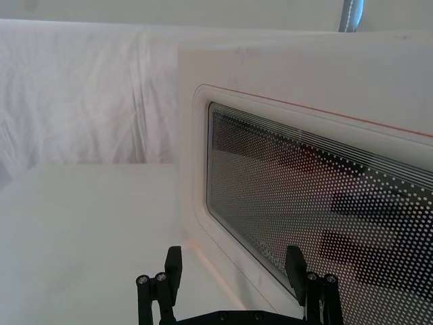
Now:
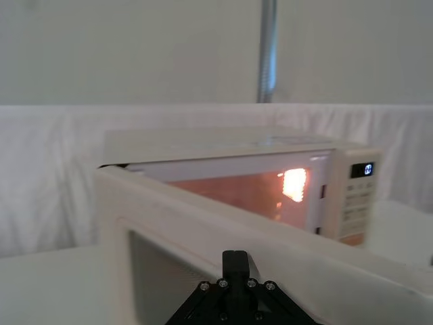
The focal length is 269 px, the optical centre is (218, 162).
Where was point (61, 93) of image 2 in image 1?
[137, 23]
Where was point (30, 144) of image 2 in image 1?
[111, 62]
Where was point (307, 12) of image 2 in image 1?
out of view
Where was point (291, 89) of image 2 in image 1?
[382, 26]
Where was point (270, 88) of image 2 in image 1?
[356, 24]
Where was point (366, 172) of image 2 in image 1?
out of view
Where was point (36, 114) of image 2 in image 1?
[117, 31]
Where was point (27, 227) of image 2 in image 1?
[106, 142]
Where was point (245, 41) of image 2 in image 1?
out of view
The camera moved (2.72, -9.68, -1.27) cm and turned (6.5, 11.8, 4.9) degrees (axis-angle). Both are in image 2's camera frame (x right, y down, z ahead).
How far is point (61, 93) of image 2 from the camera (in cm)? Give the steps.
Same point in image 1: (137, 23)
Lens distortion: small
With the camera's turn undone = (137, 23) rotated by (-6.5, -11.8, -4.9) degrees = (67, 59)
Parallax in y = 59 − 93 = -34 px
Pixels from centre = 59 − 162 = -103 px
Depth = (focal length × move down − pixels from centre × move ahead) / parallax = (269 × (-9.68) − (-103) × (-1.27)) / (-34) = (-2603.92 − 130.81) / (-34) = -2734.73 / (-34) = 80.4 cm
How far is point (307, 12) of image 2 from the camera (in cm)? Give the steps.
Same point in image 1: out of view, so can't triangulate
Depth by eye ≈ 96.9 cm
